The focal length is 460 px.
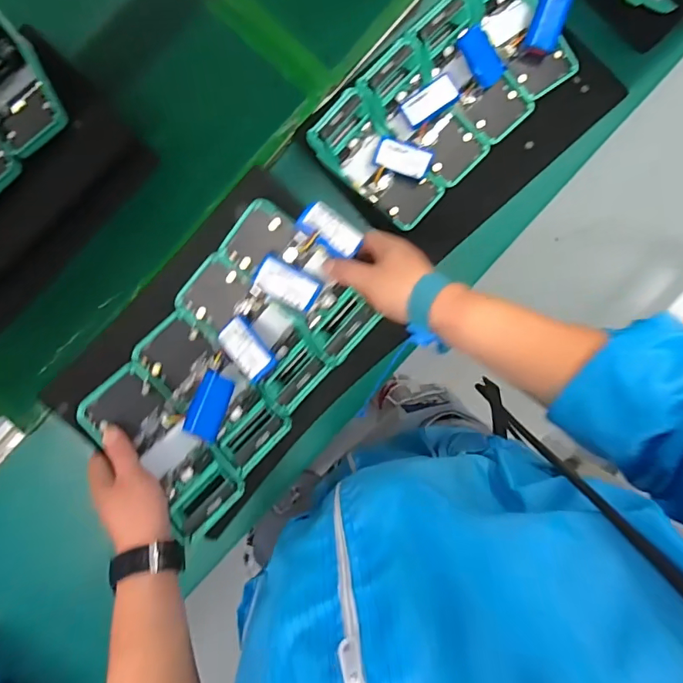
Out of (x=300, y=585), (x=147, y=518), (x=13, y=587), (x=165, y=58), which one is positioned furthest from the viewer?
(x=13, y=587)

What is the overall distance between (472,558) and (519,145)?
20.22 inches

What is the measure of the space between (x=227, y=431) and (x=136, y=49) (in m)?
0.501

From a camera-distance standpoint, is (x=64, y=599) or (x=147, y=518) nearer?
(x=147, y=518)

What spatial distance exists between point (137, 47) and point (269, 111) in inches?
7.81

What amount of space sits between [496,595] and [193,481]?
0.314 meters

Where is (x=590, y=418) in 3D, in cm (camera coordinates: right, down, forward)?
(17.2, 5.0, 35.5)

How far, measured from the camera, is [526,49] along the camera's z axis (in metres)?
0.553

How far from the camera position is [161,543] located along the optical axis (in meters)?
0.420

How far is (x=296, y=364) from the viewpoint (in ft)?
1.533

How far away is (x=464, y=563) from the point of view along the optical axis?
26.4cm

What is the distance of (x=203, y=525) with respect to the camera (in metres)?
0.444

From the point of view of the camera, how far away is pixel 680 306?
1535 millimetres

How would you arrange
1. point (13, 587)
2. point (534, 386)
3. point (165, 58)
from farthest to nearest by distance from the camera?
point (13, 587) > point (165, 58) > point (534, 386)

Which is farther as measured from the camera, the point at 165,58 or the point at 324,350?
the point at 165,58

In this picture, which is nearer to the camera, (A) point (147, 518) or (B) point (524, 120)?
(A) point (147, 518)

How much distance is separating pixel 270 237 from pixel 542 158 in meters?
0.383

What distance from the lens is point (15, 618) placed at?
63.0 centimetres

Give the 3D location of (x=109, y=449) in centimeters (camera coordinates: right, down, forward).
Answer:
(-22.7, 10.2, 43.3)

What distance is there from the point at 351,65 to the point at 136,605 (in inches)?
24.53

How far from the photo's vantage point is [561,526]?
262mm

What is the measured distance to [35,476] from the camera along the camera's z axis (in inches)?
24.39

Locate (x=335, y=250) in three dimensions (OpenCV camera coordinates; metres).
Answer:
(-0.008, -0.092, 0.447)
